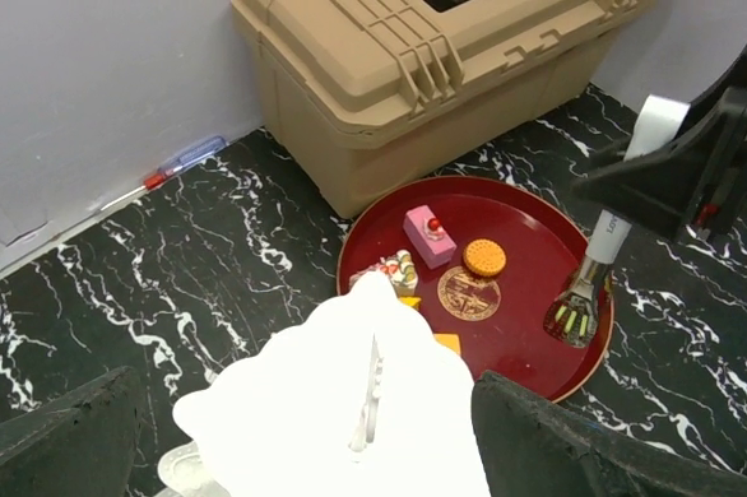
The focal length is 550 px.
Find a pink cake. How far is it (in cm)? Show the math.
Position in the image: (434, 245)
Edges: (410, 210), (447, 262)
Size in the image = sqrt((447 - 410)^2 + (262 - 210)^2) = 64 px
Real size: about 7.4 cm
Distance from the camera = focal length * real size / size in the image = 550 * 7.4 / 64 = 63.6 cm
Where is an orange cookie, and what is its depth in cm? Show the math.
Position in the image: (483, 254)
Edges: (464, 258), (505, 258)
Size in the image = 505 - 464 = 41 px
Real size: about 4.7 cm
Distance from the camera = focal length * real size / size in the image = 550 * 4.7 / 41 = 63.0 cm
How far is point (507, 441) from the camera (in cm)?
12.3
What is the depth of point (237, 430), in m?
0.292
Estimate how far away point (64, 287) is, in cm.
62.9
